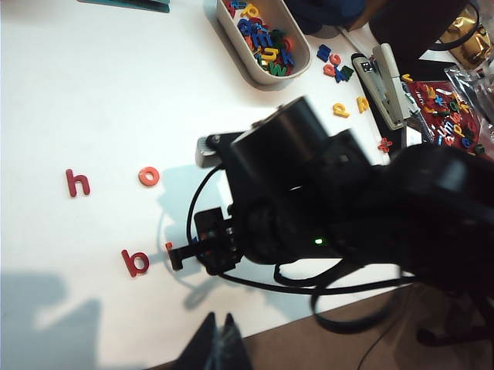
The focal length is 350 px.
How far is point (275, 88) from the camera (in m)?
0.583
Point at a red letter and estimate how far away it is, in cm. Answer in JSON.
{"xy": [134, 270], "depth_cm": 38.9}
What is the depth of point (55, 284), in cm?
35.6
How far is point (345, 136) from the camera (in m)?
0.222
